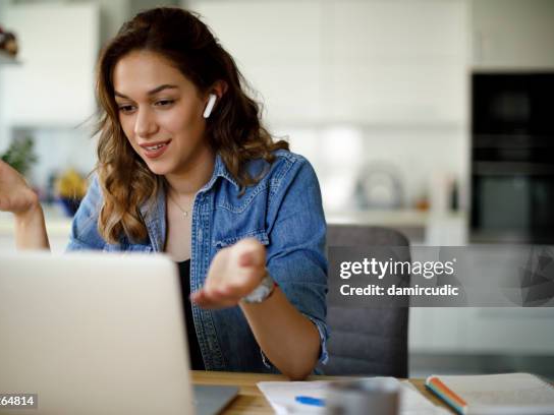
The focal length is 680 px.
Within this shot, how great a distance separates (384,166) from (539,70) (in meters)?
1.17

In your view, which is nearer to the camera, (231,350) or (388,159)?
(231,350)

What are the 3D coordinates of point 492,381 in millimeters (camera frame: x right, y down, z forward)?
(310, 251, 973)

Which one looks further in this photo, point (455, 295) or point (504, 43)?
point (504, 43)

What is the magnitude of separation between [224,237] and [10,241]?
5.96 ft

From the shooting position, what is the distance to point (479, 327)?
3.92m

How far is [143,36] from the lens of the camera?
4.51 ft

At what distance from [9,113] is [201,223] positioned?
140 inches

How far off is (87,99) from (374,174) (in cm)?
199

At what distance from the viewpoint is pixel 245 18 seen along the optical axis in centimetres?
448

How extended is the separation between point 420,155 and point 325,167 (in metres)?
0.66

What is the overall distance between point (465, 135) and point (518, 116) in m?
0.52

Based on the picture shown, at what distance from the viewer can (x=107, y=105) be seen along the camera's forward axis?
1440mm

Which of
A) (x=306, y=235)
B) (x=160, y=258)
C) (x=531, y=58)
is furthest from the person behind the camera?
(x=531, y=58)

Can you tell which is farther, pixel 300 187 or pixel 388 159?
pixel 388 159

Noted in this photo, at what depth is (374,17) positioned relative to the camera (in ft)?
14.5

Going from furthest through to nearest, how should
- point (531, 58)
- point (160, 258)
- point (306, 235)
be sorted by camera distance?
point (531, 58) > point (306, 235) > point (160, 258)

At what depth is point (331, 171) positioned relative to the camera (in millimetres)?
4745

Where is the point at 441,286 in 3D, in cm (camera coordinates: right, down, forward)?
(35, 17, 143)

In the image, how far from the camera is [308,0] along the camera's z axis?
14.6 feet

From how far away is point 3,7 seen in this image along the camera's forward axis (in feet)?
14.8

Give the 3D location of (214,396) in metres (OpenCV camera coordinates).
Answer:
(-0.08, 0.25, 0.91)

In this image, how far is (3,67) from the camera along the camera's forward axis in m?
4.43
